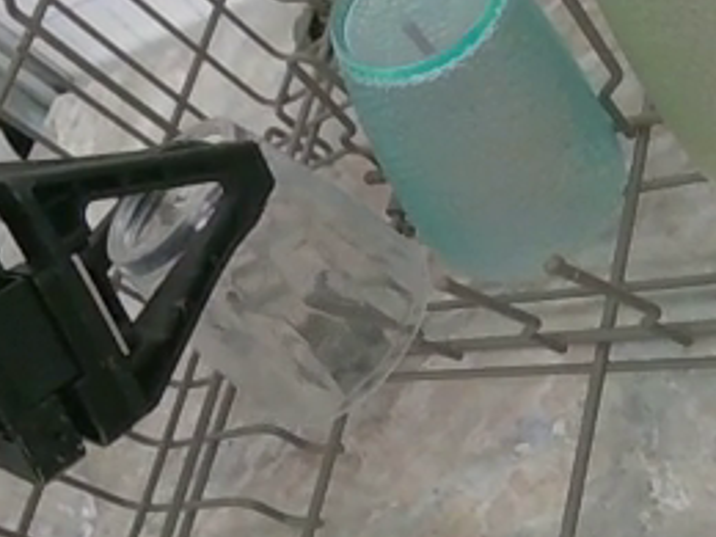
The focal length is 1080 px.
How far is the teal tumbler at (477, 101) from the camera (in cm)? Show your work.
Actual size: about 6.5 cm
Edges: (381, 161), (566, 46)
Apparent size = sqrt((566 - 381)^2 + (161 - 46)^2) = 218 px
Distance = focal length * actual size / apparent size = 1080 * 6.5 / 218 = 32.2 cm
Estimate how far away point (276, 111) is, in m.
0.563
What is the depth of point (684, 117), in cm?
29.9
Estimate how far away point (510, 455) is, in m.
0.395
